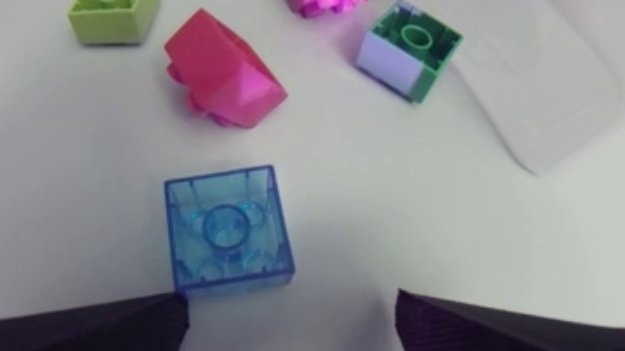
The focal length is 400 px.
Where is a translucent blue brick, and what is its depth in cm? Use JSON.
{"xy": [226, 219], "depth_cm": 11.4}
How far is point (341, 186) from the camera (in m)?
0.137
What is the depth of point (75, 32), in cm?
13.9
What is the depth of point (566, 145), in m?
0.158
